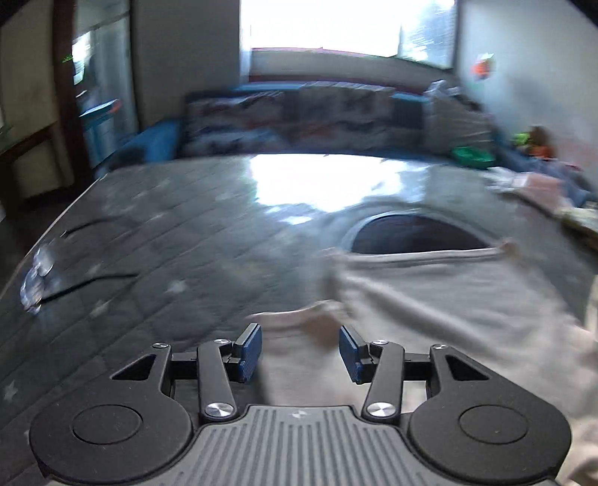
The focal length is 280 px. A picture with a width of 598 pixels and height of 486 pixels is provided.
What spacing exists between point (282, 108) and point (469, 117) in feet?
4.59

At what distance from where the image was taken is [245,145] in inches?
56.75

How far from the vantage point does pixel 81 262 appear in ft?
0.88

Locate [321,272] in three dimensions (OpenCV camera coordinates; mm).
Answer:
(19, 10, 273)

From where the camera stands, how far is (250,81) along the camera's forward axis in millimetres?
1702

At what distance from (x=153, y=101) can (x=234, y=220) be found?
6.096 ft

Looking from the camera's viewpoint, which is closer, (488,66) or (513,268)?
(513,268)

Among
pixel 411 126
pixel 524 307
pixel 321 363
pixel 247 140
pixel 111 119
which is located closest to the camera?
pixel 321 363

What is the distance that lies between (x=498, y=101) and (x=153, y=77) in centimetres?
268.8

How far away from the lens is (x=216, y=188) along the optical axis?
16.06 inches

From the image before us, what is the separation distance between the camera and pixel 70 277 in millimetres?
245

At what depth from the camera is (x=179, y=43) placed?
1.28m

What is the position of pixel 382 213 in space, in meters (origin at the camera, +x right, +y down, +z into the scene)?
(0.111, -0.068, 0.369)

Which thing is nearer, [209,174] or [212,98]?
[209,174]

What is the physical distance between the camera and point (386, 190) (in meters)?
0.42

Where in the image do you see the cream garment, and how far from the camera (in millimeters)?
[430,299], 245 millimeters

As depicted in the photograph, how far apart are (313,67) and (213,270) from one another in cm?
243.7

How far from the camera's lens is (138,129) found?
1.61 m
